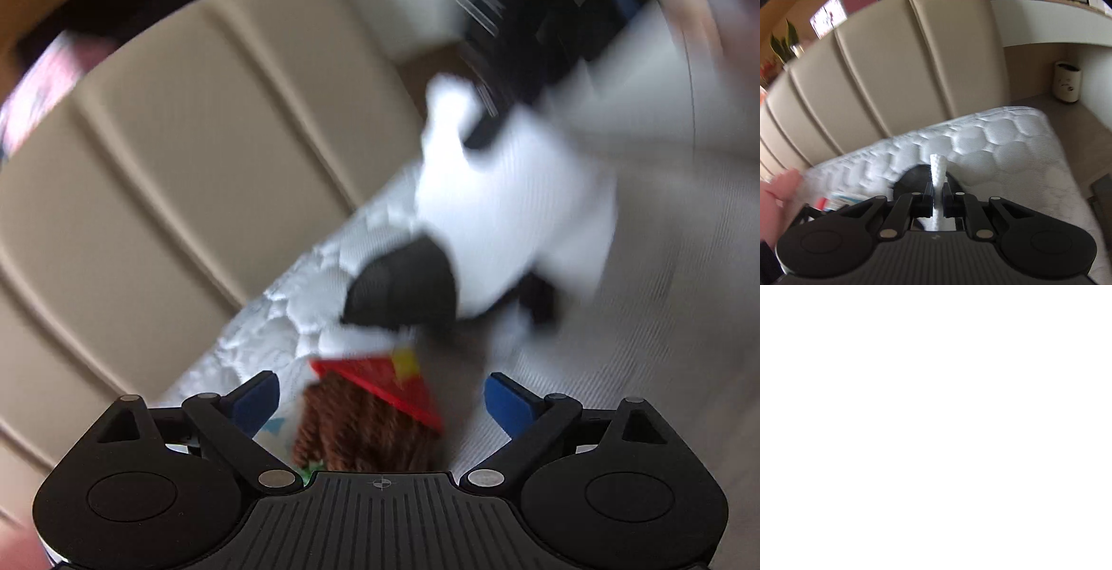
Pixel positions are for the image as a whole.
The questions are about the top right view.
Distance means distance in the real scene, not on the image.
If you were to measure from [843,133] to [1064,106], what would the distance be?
1.384 metres

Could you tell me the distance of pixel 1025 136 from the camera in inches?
11.53

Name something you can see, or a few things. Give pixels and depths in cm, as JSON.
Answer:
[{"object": "beige padded headboard", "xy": [892, 76], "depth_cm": 33.3}, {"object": "white cylindrical bin", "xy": [1067, 82], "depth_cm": 82.0}, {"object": "mattress", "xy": [1002, 140], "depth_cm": 30.4}]

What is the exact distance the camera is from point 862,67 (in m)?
0.306

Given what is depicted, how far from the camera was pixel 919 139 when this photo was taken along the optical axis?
381mm

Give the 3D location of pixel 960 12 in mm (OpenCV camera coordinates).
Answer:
(44, -289, 250)

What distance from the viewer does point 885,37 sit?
0.272 m

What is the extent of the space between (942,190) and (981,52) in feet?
1.085

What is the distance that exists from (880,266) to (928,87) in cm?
37.0

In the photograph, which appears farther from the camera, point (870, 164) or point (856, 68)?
point (870, 164)

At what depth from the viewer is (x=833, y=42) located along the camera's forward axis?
253 millimetres

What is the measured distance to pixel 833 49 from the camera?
0.860ft

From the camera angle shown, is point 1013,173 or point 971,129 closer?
point 1013,173

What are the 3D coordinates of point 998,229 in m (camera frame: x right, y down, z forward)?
(0.028, 0.038, 0.067)

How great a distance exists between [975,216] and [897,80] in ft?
1.145

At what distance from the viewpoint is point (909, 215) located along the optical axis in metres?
0.074

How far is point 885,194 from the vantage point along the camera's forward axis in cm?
28.9

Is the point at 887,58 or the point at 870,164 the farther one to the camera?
the point at 870,164
